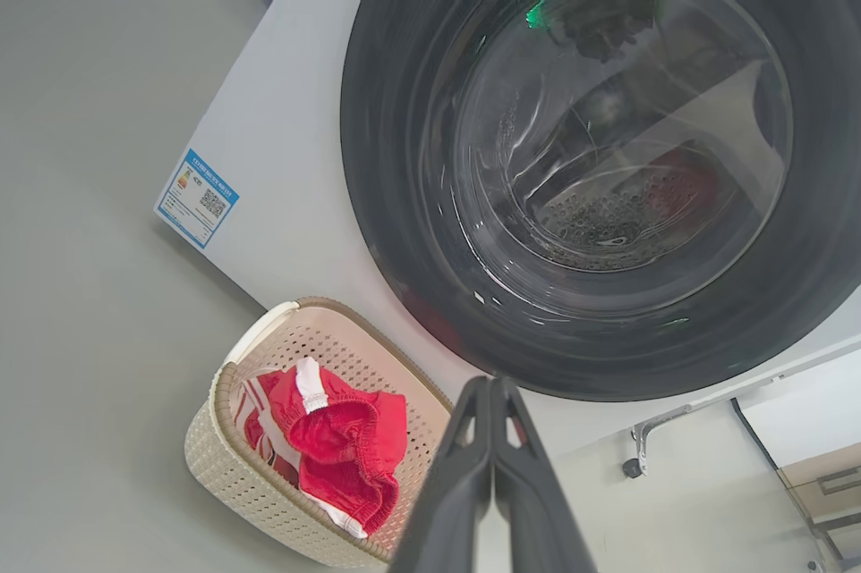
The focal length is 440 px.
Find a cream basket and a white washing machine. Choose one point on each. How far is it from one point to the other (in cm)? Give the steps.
Cream basket: pixel (310, 327), depth ≈ 47.4 cm
White washing machine: pixel (636, 199), depth ≈ 41.7 cm
Gap in the image plane ≈ 35.2 cm
Depth gap = 47.4 - 41.7 = 5.7 cm
Straight-line distance = √(gap in the image plane² + depth gap²) = √(35.2² + 5.7²) = 35.7 cm
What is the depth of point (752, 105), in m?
0.340
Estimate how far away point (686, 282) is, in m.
0.419
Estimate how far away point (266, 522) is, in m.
0.354
